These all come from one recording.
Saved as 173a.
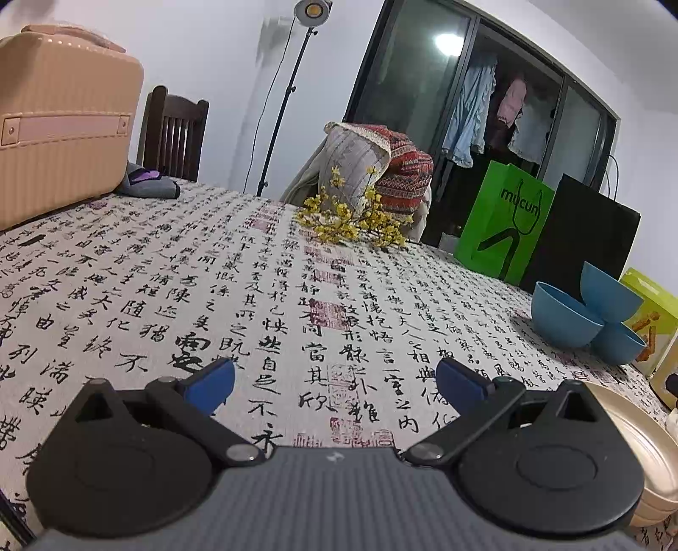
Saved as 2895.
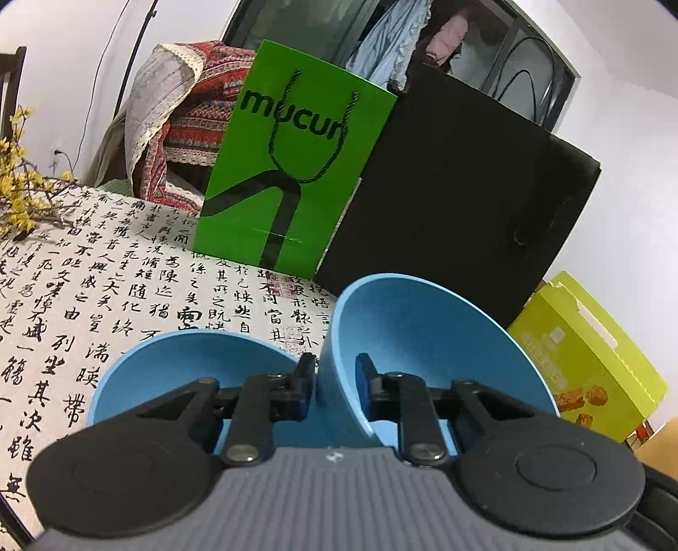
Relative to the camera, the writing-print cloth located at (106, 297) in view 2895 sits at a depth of 25.6 centimeters.
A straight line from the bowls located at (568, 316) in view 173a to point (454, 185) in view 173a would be 269.9 centimeters long.
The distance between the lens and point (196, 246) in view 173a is 36.6 centimeters.
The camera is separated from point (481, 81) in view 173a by 224.9 centimeters.
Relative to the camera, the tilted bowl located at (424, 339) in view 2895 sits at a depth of 20.7 centimeters.
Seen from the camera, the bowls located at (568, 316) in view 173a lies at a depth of 38.8 centimeters.
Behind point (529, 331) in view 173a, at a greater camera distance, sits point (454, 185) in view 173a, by 232.3 centimeters.
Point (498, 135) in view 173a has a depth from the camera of 256.6 centimeters.
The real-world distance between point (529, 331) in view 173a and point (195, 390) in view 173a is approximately 52.4 centimeters.
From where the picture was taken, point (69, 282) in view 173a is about 21.1 centimeters away.
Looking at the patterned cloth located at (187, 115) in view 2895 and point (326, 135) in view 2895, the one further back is the patterned cloth located at (187, 115) in view 2895.
